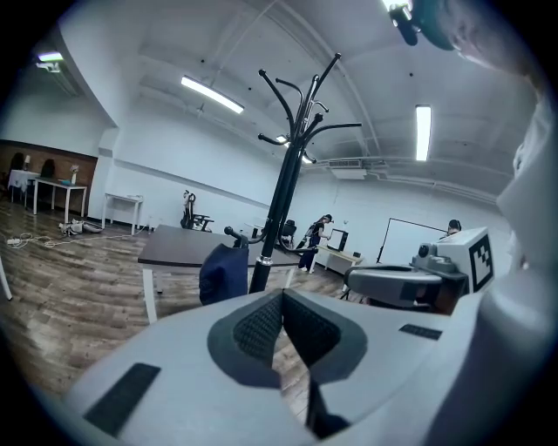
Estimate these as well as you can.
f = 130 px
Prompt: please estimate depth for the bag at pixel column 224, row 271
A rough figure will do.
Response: Estimated at 0.3m.

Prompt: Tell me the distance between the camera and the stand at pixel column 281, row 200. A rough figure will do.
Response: It's roughly 0.4m from the lens.

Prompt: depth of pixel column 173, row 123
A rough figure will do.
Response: 2.2m or so.

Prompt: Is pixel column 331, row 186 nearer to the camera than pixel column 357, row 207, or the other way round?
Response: Pixel column 357, row 207 is the nearer one.

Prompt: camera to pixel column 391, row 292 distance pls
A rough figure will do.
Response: Depth: 0.1m.

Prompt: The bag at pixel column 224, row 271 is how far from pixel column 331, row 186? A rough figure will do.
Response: It comes to 4.4m.

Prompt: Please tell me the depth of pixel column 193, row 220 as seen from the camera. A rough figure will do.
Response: Estimated at 2.4m.

